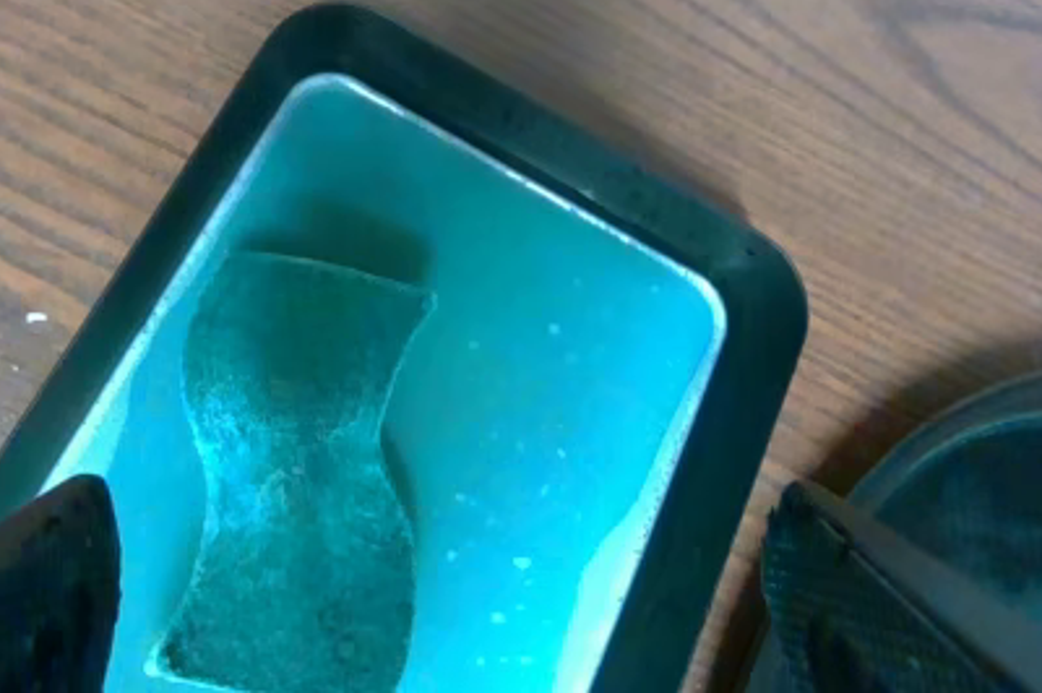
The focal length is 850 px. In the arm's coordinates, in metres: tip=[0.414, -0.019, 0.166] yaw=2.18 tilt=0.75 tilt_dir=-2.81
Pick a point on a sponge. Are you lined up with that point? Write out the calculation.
Sponge: pixel (287, 459)
Going straight down, the gripper lands at: (311, 482)
Gap right in the image ≈ -0.007 m
Gap up in the image ≈ 0.006 m
Image right, in the arm's axes = (cos(yaw), sin(yaw)) = (cos(2.18), sin(2.18)) = (-0.572, 0.820)
Image up, in the arm's axes = (-sin(yaw), cos(yaw)) = (-0.820, -0.572)
Move = gap right × image right + gap up × image up = -0.007 × (-0.572, 0.820) + 0.006 × (-0.820, -0.572) = (-0.001, -0.009) m
New position = tip + move = (0.414, -0.019) + (-0.001, -0.009) = (0.413, -0.028) m
Length of the move = √((-0.001)² + (-0.009)²) = 0.009 m
Lined up (within 0.02 m)? 0.009 < 0.02, so yes
